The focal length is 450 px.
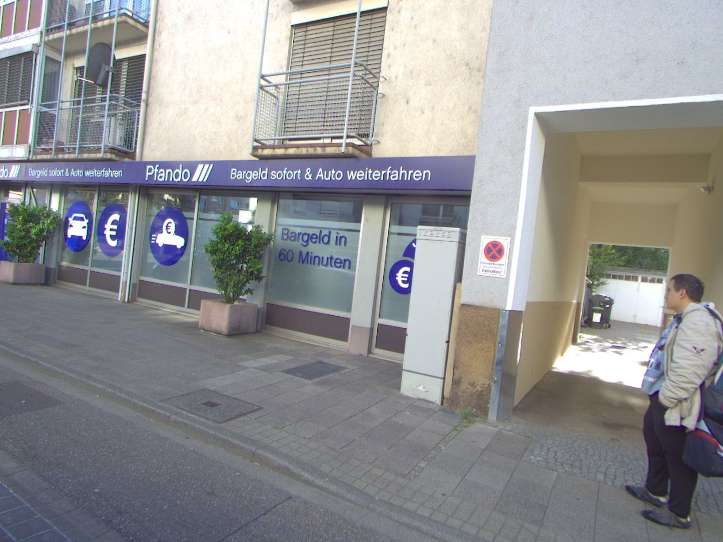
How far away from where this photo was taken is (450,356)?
15.6 ft

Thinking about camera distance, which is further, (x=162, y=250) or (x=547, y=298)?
(x=162, y=250)

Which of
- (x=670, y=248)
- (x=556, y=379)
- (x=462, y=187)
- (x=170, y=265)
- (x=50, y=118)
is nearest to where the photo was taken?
(x=462, y=187)

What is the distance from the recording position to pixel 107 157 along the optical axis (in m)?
9.54

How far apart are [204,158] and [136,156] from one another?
6.46 ft

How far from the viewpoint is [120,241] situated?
10.3 metres

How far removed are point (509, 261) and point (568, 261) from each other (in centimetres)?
501

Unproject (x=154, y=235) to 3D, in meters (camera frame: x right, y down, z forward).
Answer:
(-4.40, -0.72, 9.69)

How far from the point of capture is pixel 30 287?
11.0m

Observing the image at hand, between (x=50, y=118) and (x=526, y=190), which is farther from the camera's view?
(x=50, y=118)

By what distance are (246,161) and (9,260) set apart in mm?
8996

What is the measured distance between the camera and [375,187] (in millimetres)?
6398

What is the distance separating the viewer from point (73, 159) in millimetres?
10124

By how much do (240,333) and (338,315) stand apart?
5.39 ft

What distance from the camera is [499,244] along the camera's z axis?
4575 millimetres

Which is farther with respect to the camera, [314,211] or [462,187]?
[314,211]

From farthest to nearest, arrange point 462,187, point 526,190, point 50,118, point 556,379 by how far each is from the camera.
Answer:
point 50,118 → point 556,379 → point 462,187 → point 526,190

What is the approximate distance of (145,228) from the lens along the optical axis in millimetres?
9773

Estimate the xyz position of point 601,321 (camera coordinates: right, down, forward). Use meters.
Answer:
(10.42, 2.12, 18.95)

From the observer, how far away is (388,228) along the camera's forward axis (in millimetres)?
6915

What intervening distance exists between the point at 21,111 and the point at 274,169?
27.6ft

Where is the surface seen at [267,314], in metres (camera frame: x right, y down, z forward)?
(-1.67, 0.74, 8.02)

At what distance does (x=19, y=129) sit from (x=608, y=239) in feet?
52.8
